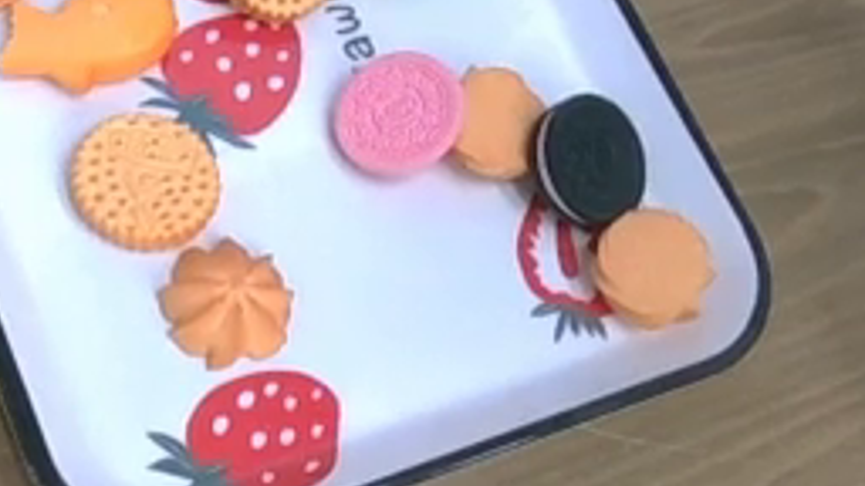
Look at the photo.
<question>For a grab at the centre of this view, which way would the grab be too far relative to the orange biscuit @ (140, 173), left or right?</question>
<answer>right</answer>
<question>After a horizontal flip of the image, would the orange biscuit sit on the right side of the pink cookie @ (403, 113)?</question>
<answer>yes</answer>
